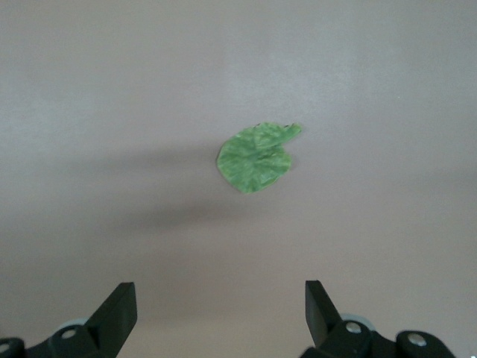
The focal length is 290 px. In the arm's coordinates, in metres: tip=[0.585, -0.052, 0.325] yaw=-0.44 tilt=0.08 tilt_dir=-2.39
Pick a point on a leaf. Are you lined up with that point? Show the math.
Leaf: at (252, 159)
Where the gripper would land: (237, 179)
Offset right in the image ≈ 0.025 m
Offset up in the image ≈ 0.033 m
Image right, in the arm's axes = (cos(yaw), sin(yaw)) = (cos(-0.44), sin(-0.44)) = (0.905, -0.426)
Image up, in the arm's axes = (-sin(yaw), cos(yaw)) = (0.426, 0.905)
Move = offset right × image right + offset up × image up = 0.025 × (0.905, -0.426) + 0.033 × (0.426, 0.905) = (0.037, 0.019) m
Target = tip + move = (0.585, -0.052) + (0.037, 0.019) = (0.622, -0.033) m
Distance to move = √(0.037² + 0.019²) = 0.042 m
Lined up (within 0.02 m)? 0.042 ≥ 0.02, so no
